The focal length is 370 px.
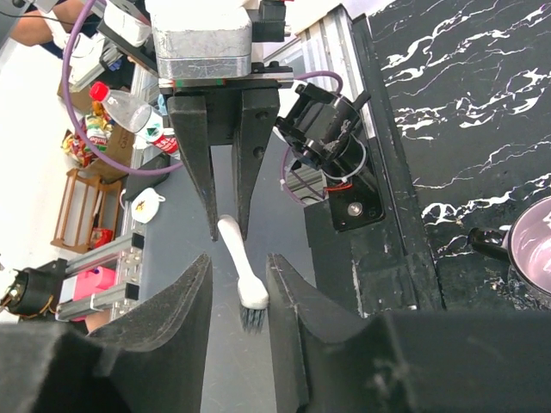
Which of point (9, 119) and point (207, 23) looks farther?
point (9, 119)

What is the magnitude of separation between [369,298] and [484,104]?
27.0 centimetres

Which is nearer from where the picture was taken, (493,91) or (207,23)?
(207,23)

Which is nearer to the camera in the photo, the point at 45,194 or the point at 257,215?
the point at 257,215

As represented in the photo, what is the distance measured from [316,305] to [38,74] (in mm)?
2774

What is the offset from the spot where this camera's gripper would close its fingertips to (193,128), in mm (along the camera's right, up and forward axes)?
(-28, 65, 70)

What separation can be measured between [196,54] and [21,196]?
233.2cm

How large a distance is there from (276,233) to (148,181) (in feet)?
1.240

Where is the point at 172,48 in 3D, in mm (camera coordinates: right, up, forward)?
(-43, 66, 153)

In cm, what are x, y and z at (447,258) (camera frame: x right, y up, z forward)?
(18.8, -5.8, 42.6)

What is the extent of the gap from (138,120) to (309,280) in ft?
1.419

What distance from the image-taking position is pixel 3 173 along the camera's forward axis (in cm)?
195.1

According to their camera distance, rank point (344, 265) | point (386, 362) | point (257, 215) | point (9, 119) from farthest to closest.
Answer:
1. point (9, 119)
2. point (257, 215)
3. point (344, 265)
4. point (386, 362)

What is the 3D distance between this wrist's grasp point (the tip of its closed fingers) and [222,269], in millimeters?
472

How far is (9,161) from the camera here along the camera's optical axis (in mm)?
1992

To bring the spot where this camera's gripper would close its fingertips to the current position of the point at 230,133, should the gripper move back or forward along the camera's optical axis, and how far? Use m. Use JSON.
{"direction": "forward", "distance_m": 0.106}

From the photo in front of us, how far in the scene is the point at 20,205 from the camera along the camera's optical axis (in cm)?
198.8

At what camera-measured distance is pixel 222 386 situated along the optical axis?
522mm

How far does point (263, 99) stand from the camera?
216 mm

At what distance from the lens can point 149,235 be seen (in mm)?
755

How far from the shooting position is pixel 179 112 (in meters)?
0.207

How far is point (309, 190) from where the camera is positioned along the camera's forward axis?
0.564m

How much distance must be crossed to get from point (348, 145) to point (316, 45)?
1.013ft

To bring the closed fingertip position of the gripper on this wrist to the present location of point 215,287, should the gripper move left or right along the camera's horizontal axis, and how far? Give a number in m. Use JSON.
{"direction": "left", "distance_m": 0.077}

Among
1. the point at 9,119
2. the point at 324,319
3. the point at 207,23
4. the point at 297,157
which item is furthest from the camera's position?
the point at 9,119

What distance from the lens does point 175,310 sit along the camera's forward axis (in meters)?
0.084

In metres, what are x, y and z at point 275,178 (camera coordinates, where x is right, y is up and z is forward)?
(0.000, 0.046, 0.617)
